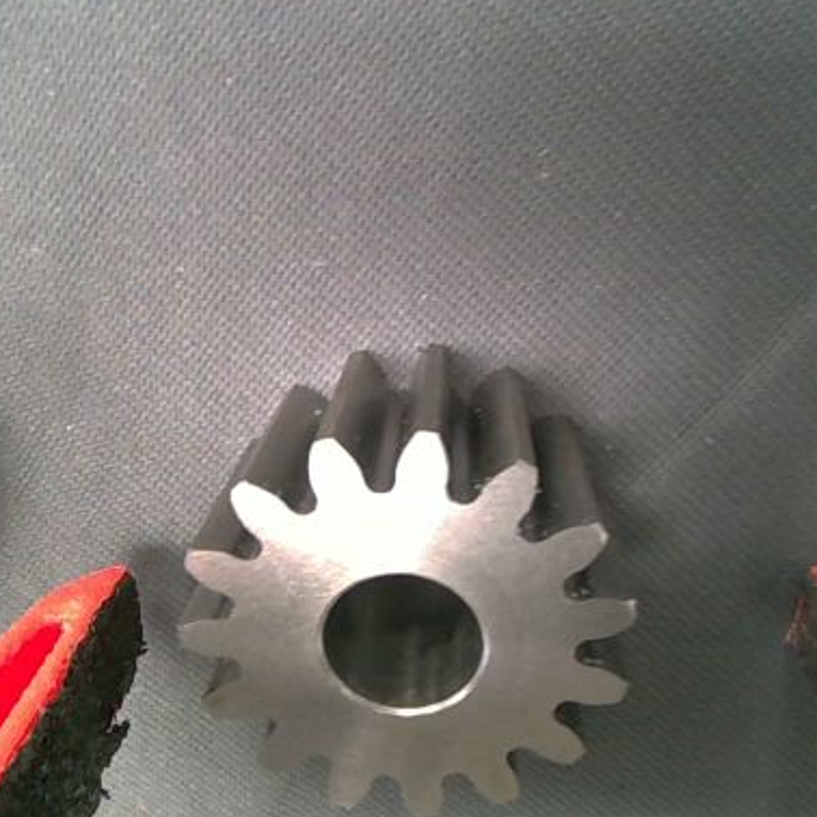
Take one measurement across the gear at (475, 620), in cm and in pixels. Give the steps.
Physical size ≈ 4.0 cm
Edges: (236, 476), (610, 701)
Size in the image = √((610 − 236)² + (701 − 476)²) = 436 px
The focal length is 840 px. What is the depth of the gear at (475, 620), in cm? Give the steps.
Depth = focal length × physical size / size in the image = 840 × 4.0 / 436 = 7.7 cm
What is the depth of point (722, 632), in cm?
9.8
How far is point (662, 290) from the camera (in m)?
0.085
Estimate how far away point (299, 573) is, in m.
0.073
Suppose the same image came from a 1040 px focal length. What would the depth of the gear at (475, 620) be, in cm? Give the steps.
Depth = focal length × physical size / size in the image = 1040 × 4.0 / 436 = 9.5 cm
